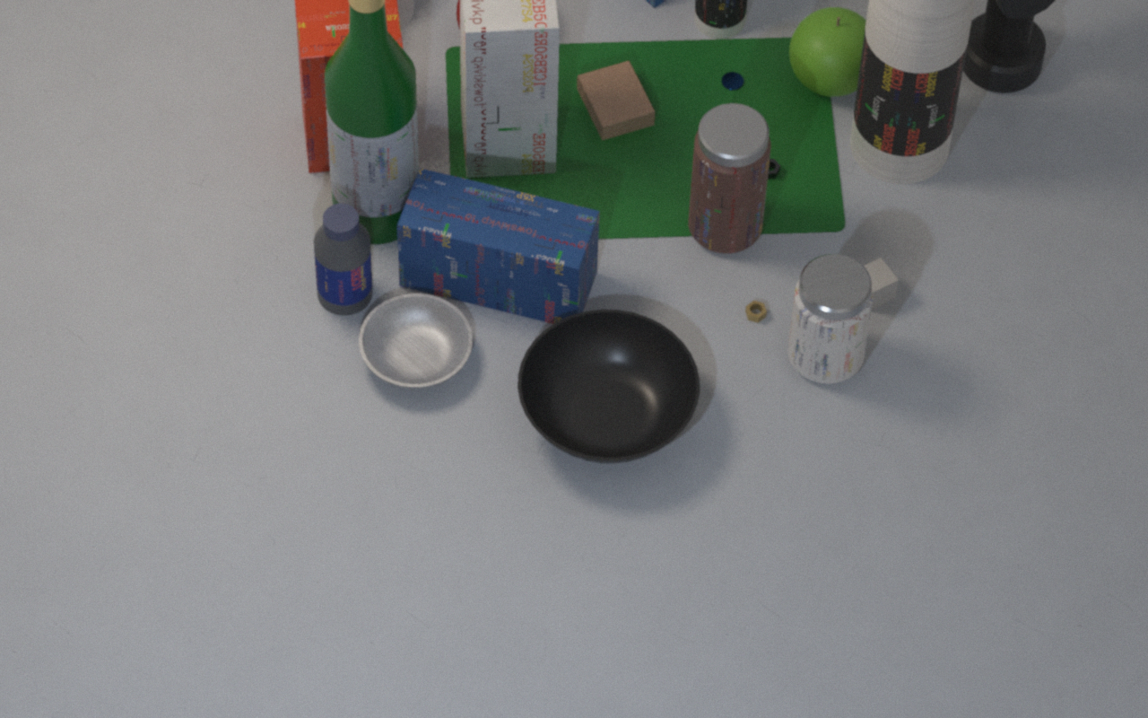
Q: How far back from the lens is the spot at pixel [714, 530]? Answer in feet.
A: about 9.6 feet
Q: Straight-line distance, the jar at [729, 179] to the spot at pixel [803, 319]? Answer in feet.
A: about 0.5 feet
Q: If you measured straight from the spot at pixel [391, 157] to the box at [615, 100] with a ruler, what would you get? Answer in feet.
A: about 0.8 feet
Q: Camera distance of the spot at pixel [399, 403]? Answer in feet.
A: about 9.8 feet
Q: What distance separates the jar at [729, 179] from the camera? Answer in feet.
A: about 9.8 feet
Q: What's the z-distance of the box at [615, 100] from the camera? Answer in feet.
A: about 10.3 feet
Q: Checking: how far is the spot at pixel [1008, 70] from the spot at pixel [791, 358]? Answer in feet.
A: about 1.2 feet
